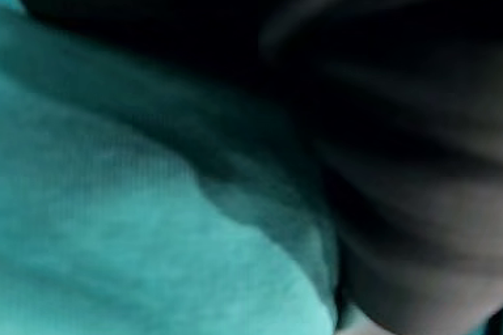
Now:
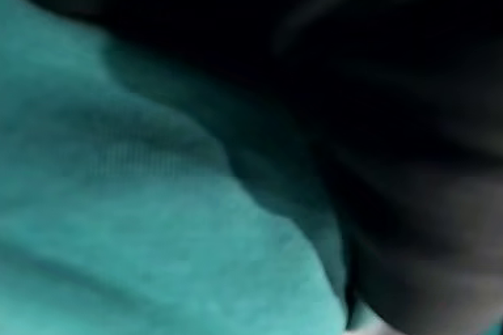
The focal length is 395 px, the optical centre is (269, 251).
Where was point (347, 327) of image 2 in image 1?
on the gripper
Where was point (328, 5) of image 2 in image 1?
on the gripper
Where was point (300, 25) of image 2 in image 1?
on the gripper
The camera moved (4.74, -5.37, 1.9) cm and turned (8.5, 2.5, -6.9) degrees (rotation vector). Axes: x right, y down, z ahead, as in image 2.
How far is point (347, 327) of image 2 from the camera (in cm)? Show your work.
Same point in image 1: it moves with the camera, so can't triangulate
Depth by eye ≈ 9.4 cm
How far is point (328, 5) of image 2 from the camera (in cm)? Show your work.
Same point in image 1: it moves with the camera, so can't triangulate
Depth by eye ≈ 6.4 cm
